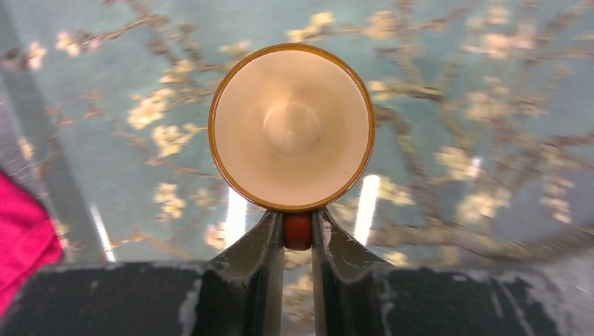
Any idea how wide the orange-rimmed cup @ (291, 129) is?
2.5 in

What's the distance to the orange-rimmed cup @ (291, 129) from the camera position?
4.6 in

